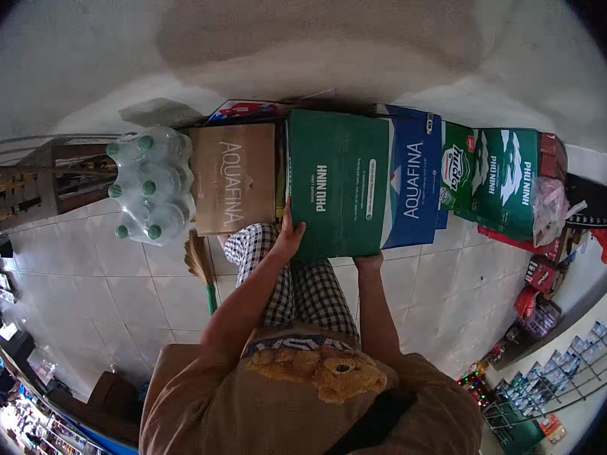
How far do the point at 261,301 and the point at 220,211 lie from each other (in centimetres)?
38.8

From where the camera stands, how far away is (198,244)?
1055 mm

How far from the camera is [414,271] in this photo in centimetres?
133.6

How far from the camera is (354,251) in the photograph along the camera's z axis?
2.015ft

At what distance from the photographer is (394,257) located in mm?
1322

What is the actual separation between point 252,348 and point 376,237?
43.8 cm

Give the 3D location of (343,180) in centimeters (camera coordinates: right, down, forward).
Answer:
(9.7, -11.4, 55.3)

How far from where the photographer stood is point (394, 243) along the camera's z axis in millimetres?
743

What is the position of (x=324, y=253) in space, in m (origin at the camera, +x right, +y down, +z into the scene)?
(0.056, 0.069, 0.614)

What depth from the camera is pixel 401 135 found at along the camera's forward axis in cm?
63.6

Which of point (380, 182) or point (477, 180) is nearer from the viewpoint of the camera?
point (380, 182)

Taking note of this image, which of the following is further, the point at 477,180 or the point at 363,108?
the point at 477,180

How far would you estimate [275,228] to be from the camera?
0.61m

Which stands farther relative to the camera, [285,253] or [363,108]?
[363,108]

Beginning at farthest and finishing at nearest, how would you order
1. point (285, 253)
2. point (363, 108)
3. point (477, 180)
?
point (477, 180)
point (363, 108)
point (285, 253)

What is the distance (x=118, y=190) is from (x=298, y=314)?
1.682 ft

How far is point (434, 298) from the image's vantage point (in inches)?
55.13

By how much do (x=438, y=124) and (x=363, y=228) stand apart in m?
0.46

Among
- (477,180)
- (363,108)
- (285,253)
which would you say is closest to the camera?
(285,253)

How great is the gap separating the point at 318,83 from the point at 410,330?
169.3 centimetres

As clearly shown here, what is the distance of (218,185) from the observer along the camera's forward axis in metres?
0.70

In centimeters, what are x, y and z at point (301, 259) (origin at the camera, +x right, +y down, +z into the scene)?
(-0.4, 8.7, 62.4)

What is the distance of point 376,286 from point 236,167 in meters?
0.53
